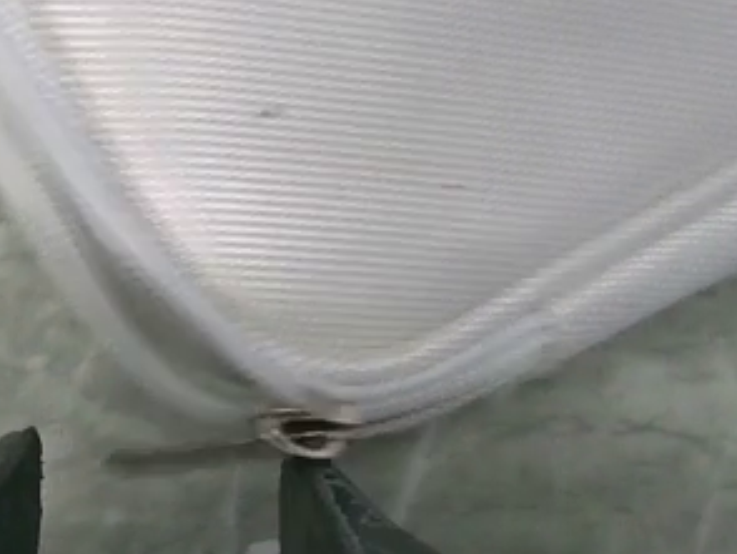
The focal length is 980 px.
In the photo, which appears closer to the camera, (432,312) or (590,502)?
(432,312)

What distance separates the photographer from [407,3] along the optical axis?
0.14 metres

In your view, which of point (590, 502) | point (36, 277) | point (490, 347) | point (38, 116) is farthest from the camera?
point (590, 502)

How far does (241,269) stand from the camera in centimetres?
12.7

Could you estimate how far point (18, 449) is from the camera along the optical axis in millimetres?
131

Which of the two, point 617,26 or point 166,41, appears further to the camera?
point 617,26

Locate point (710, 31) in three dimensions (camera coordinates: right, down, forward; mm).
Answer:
(48, -35, 154)

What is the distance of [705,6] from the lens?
153 mm

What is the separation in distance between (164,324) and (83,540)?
93mm

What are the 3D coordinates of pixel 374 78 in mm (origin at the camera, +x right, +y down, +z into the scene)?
(0, -26, 133)

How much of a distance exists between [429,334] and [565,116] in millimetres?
36

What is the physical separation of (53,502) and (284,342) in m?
0.10

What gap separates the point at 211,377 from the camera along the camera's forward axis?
137 mm

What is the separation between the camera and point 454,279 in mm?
137

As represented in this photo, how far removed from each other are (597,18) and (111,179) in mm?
71

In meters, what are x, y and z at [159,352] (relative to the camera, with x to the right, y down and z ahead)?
(-0.029, 0.011, 0.136)

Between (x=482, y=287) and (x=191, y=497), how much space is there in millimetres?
101

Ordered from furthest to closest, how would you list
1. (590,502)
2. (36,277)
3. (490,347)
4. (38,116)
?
(590,502) > (36,277) > (490,347) > (38,116)

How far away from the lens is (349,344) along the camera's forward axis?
0.434 feet

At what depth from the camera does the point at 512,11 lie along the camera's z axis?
140mm

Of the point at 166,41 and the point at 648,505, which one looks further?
the point at 648,505

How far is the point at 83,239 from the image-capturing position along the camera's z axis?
0.12m

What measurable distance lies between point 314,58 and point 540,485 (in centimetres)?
14.1
